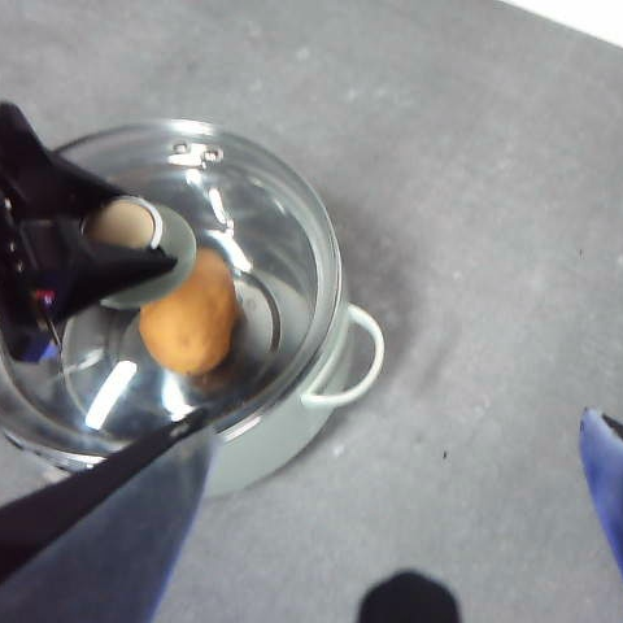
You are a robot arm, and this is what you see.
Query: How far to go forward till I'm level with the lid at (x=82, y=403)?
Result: 10.2 inches
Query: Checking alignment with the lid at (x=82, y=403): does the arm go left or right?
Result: Left
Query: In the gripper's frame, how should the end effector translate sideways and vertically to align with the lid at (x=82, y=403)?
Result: Left 9.0 inches and down 5.7 inches
